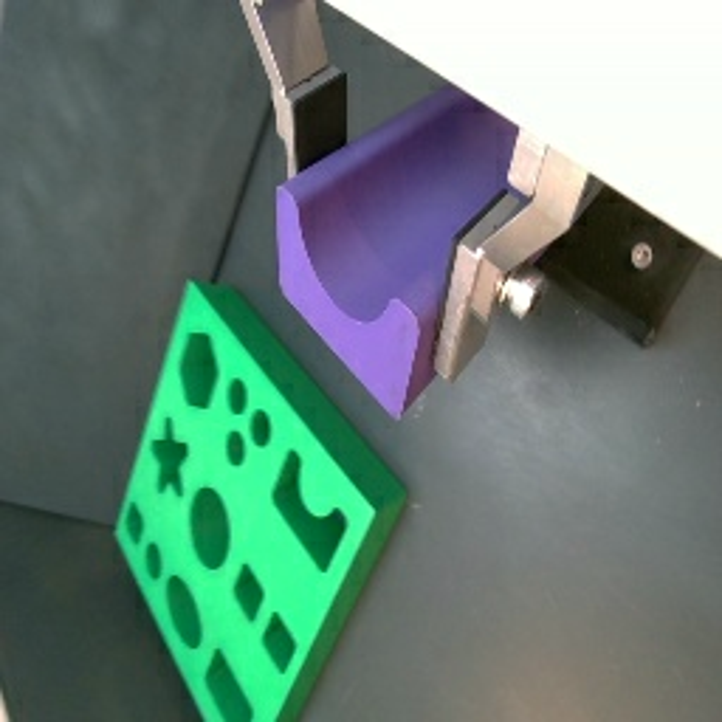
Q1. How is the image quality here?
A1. The picture is a little soft and low in resolution, but the main objects are clear.

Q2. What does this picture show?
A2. A robot gripper holds a purple block with a curved hollow above a green board with cutouts of various shapes, on a dark grey surface.

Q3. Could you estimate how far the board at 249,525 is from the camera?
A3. 34.9 cm or so.

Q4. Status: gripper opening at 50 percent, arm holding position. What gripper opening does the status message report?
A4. 50 percent

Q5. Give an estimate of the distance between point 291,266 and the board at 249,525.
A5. My estimate is 23.5 cm.

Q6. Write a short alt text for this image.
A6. A gripper holding a purple curved piece near a green shape-sorting board.

